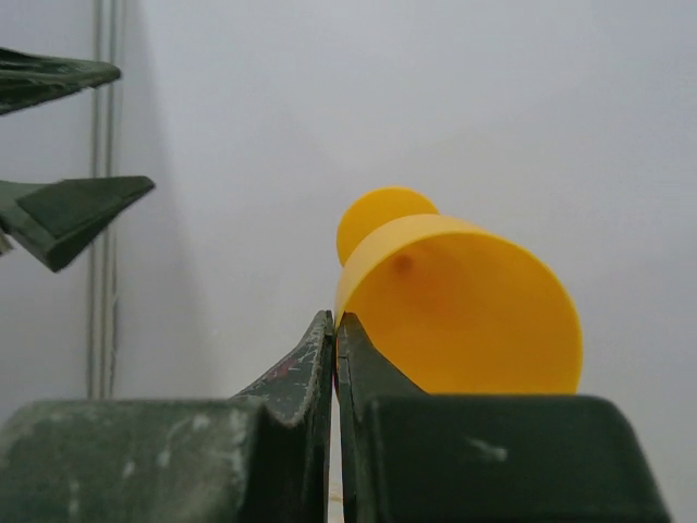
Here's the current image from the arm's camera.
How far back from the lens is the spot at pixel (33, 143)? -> 0.632 m.
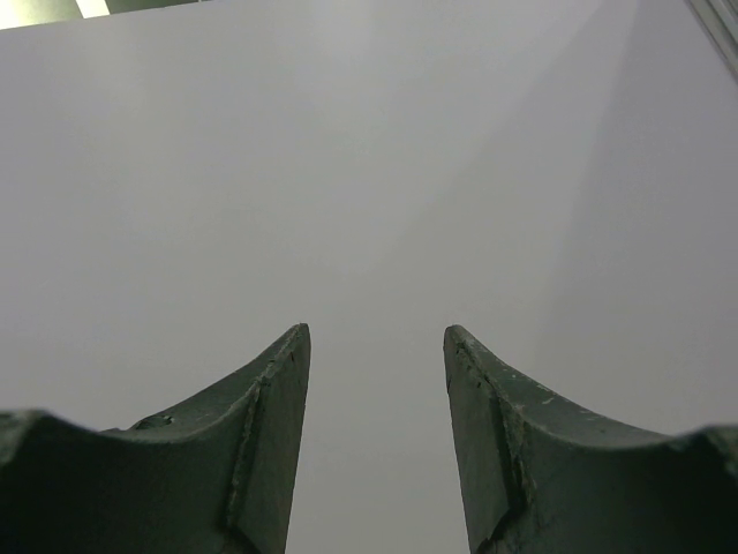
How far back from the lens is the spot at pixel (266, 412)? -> 0.092 m.
